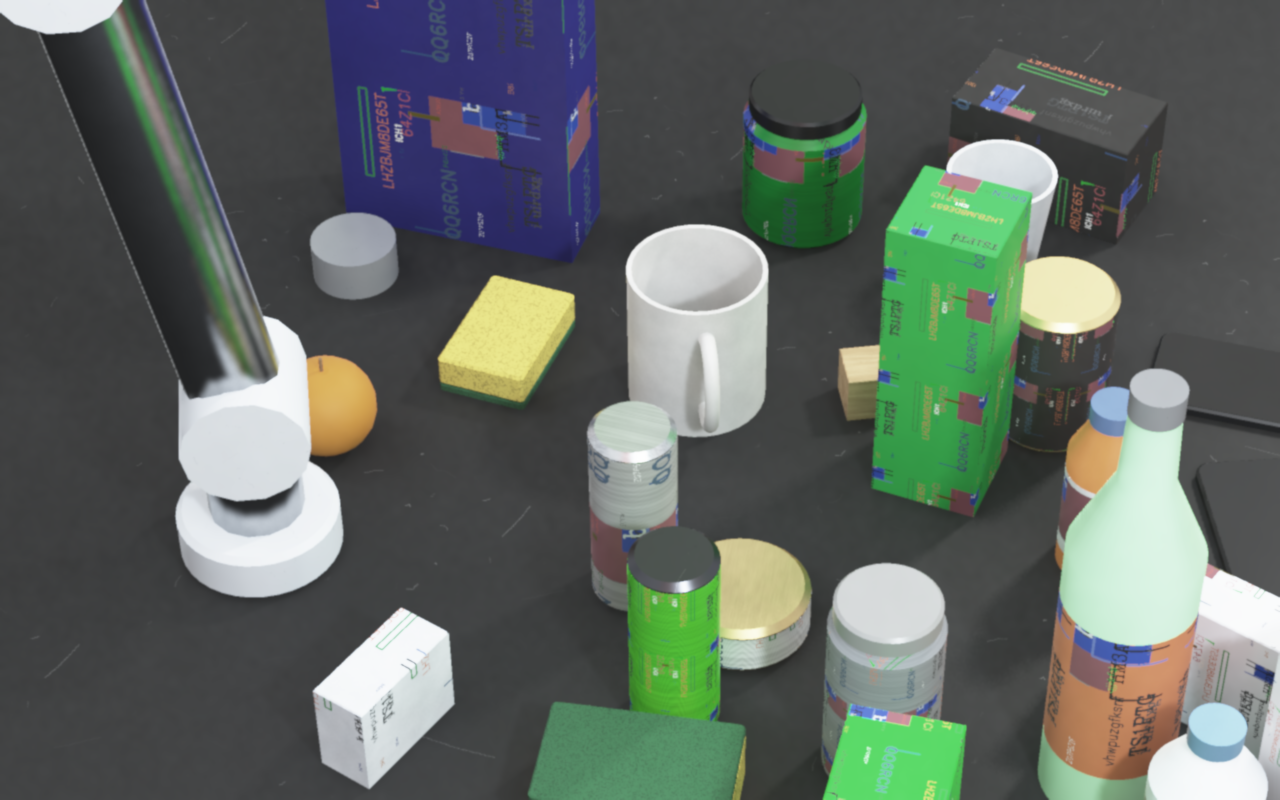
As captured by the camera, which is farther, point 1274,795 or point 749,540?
point 749,540

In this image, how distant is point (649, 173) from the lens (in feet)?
6.949

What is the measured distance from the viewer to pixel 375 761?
66.12 inches

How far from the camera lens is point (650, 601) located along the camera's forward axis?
5.351ft

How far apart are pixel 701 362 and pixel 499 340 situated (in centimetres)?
15.3

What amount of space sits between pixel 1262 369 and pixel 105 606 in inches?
30.39

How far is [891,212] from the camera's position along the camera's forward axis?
2.081 meters

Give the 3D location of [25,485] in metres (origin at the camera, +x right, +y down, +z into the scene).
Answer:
(-0.397, 0.055, 1.881)

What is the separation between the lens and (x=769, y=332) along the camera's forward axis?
78.14 inches

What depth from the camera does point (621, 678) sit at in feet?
5.740

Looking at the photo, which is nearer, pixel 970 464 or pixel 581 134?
pixel 970 464

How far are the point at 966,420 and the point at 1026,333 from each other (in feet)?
0.251

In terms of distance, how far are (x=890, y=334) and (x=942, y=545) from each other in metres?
0.146

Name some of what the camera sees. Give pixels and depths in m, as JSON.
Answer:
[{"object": "can", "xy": [761, 604], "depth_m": 1.745}]

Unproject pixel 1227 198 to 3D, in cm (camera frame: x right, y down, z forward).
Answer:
(42.1, -14.5, 208.8)

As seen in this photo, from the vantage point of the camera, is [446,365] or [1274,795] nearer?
[1274,795]

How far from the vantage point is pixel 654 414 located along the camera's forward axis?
172.5cm

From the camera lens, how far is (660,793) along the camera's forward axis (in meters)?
1.630
